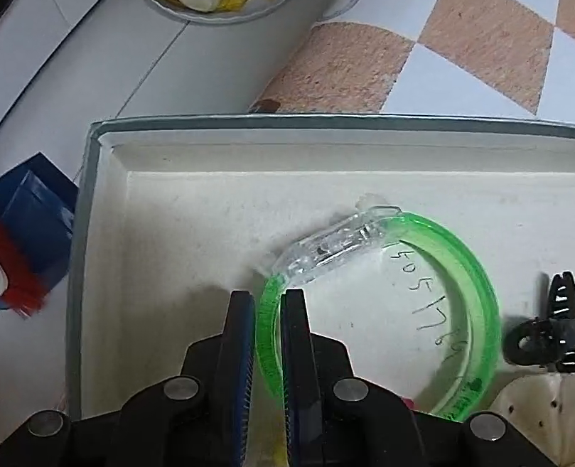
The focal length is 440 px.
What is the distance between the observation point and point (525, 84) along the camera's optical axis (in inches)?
6.79

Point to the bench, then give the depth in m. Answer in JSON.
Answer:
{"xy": [514, 4], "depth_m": 0.184}

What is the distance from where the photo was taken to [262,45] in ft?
2.686

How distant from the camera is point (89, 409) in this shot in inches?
4.30

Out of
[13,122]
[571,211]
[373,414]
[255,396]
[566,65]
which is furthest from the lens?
[13,122]

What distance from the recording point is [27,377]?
65.9 cm

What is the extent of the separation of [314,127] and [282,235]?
3.9 centimetres

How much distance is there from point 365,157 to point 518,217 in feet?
0.222

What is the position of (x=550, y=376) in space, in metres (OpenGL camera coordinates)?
(0.088, -0.050, -0.124)

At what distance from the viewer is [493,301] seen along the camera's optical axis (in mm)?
135

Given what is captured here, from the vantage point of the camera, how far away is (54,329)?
68.2 centimetres

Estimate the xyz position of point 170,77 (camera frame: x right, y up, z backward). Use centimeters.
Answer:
(-22.7, 30.3, -79.4)

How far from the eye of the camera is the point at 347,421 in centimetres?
7.6

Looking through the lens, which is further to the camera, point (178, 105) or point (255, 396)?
point (178, 105)

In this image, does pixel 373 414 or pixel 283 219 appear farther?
pixel 283 219

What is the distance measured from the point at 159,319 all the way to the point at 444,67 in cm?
15.2

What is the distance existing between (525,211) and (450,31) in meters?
0.088

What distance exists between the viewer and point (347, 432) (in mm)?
75

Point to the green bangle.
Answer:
[475, 310]
